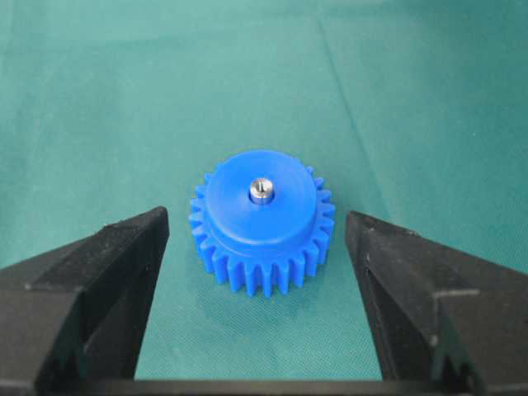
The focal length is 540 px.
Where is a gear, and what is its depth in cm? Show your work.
Location: (261, 218)
Edges: (189, 216), (333, 229)
Span in the image = √((333 − 189)² + (229 − 216)²) = 145 px
True span ≈ 7.8 cm
Depth = focal length × true span ÷ span in the image = 540 × 7.8 ÷ 145 = 29.0 cm
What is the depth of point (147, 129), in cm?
36.3
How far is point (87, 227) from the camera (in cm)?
32.3
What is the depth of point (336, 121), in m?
0.364
